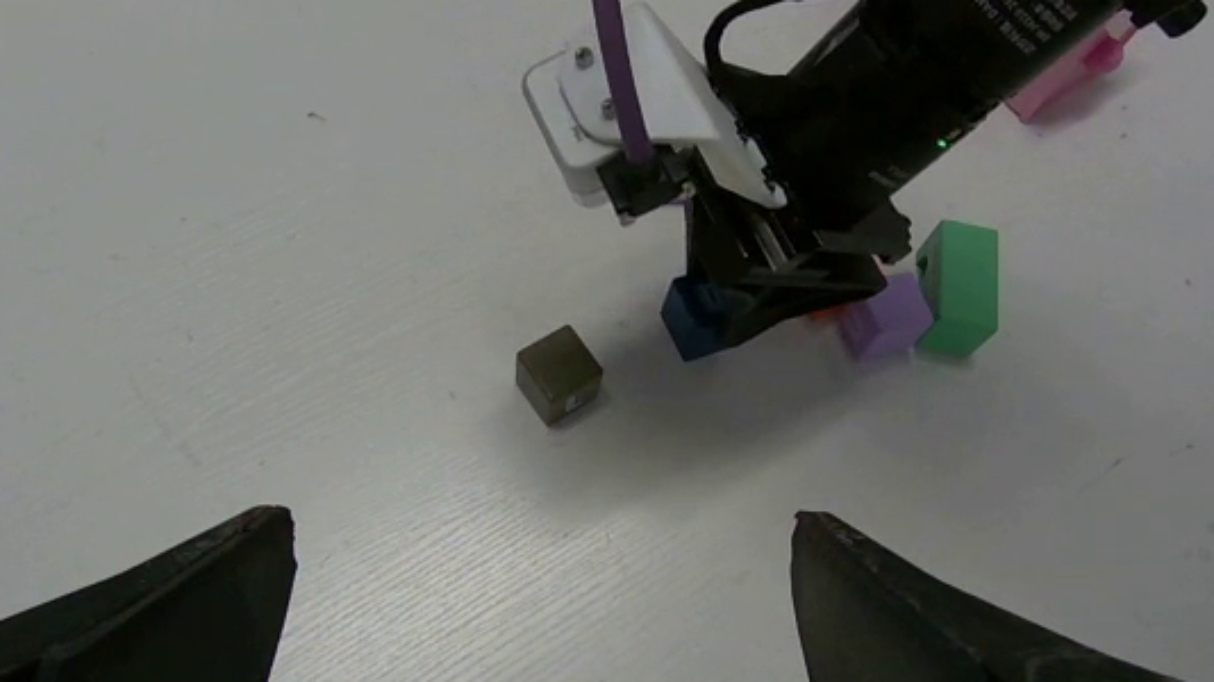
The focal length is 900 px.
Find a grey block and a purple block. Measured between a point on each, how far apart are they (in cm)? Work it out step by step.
Grey block: pixel (558, 373), depth: about 39.6 cm
Purple block: pixel (887, 323), depth: about 42.0 cm
Gap across the image: about 15.7 cm
Depth gap = 42.0 - 39.6 = 2.4 cm
Distance = sqrt(gap across the image^2 + depth gap^2) = sqrt(15.7^2 + 2.4^2) = 15.9 cm
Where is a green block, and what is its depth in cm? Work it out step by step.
Location: (958, 262)
Edge pixels: (957, 221), (957, 355)
Apparent size = 355 - 221 = 134 px
Physical size: about 6.7 cm
Distance = focal length * physical size / apparent size = 900 * 6.7 / 134 = 45.0 cm
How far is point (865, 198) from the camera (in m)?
0.307
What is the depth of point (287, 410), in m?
0.410
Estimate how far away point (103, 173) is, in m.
0.449
